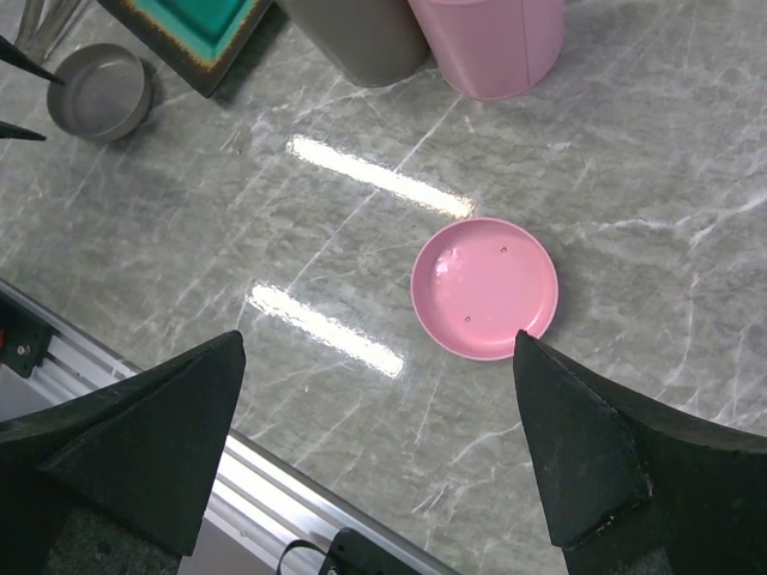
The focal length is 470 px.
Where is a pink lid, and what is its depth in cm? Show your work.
Location: (484, 288)
Edge pixels: (423, 327), (544, 248)
Size in pixels = √((544 − 423)² + (327 − 248)²) = 145 px
Physical size ≈ 11.2 cm
Distance = focal length × physical size ÷ size in pixels = 470 × 11.2 ÷ 145 = 36.3 cm
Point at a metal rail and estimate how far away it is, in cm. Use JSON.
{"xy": [300, 491], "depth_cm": 43.9}
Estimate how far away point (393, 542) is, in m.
0.407
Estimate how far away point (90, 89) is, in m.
0.525
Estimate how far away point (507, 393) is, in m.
0.383
